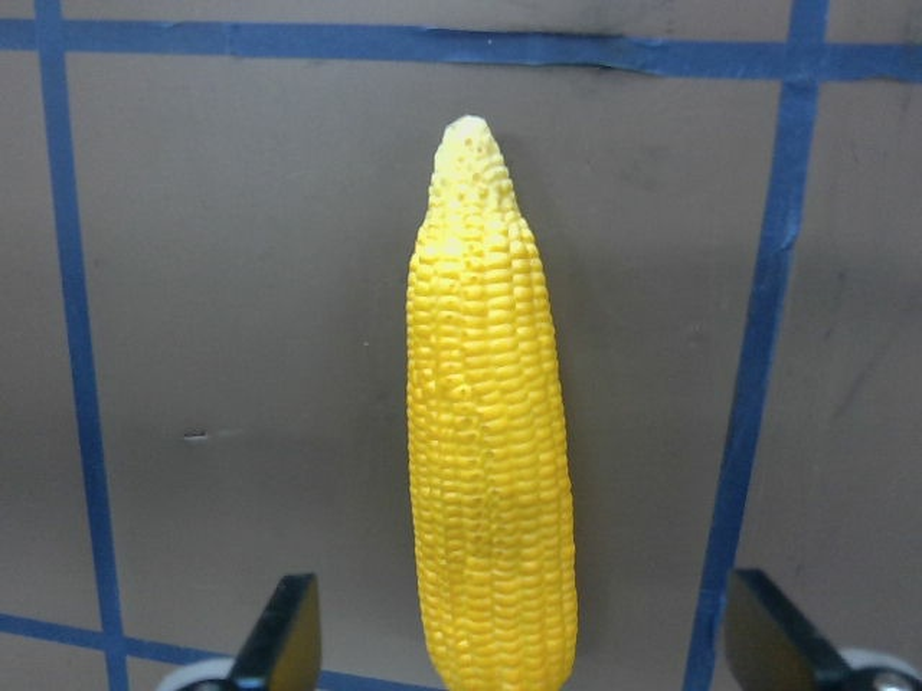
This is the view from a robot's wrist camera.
Q1. In the image, to point at the corn at (491,497), up or down for the end effector?
A1. up

Q2. Would the hand remain short of the corn at (491,497) following a 4.6 cm forward move along its axis? Answer yes or no.
A2. no

